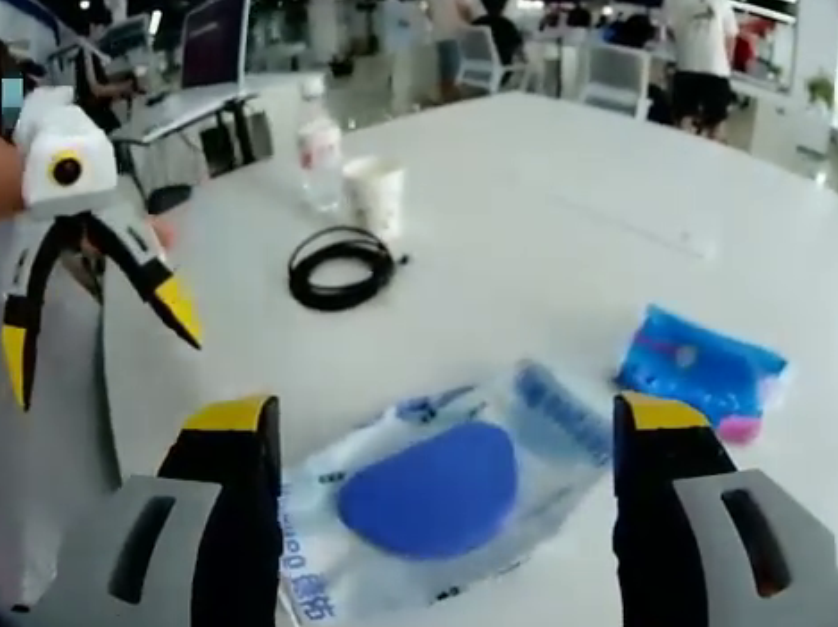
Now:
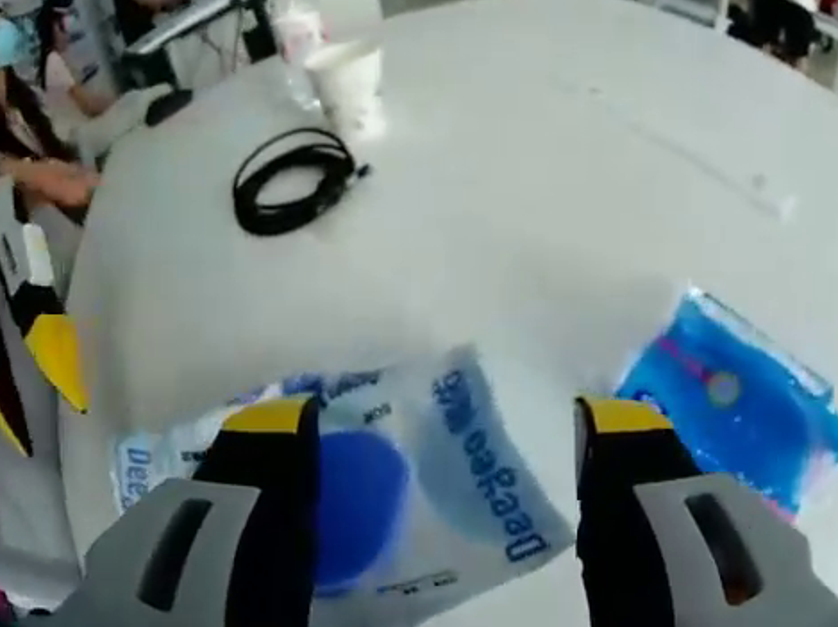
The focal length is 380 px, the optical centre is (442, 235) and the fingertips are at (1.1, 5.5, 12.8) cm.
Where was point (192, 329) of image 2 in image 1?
[285, 384]
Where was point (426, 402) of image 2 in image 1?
[512, 393]
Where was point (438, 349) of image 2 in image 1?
[501, 366]
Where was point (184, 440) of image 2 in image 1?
[319, 466]
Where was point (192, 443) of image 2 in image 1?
[326, 467]
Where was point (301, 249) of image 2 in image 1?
[366, 318]
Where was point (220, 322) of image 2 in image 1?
[313, 376]
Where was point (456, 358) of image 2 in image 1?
[523, 363]
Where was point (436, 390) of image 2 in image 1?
[517, 384]
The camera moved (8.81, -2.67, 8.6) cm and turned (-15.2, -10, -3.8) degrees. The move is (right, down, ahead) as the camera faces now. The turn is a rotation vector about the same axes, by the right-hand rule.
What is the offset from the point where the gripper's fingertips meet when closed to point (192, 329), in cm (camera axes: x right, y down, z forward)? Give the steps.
Match in image 1: (285, 384)
Lens distortion: too large to triangulate
Depth by eye ≈ 20.5 cm
Right of the camera ≈ -16.5 cm
Down from the camera ≈ 6.2 cm
Offset = (right, down, depth) - fingertips = (-16.5, 6.2, 20.5) - (1.1, 5.5, 12.8) = (-17.6, 0.7, 7.7) cm
Would the fingertips close on that exact spot? no
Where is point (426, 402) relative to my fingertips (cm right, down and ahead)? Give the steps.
Match in image 1: (512, 393)
Lens distortion: small
With the camera's turn undone = (512, 393) rotated by (15.2, 10, 3.8) degrees = (569, 295)
Parallax in x = 569 - 426 = 143 px
Pixels from centre = 569 - 442 = 127 px
Depth = (focal length × move right - pixels from centre × move ahead) / parallax = (380 × 8.81 - 127 × 8.6) / 143 = (3347.8 - 1092.2) / 143 = 2255.6 / 143 = 15.8 cm
Right of the camera ≈ -0.7 cm
Down from the camera ≈ 7.5 cm
Offset = (right, down, depth) - fingertips = (-0.7, 7.5, 15.8) - (1.1, 5.5, 12.8) = (-1.8, 2.0, 3.0) cm
Would the fingertips close on that exact spot? no
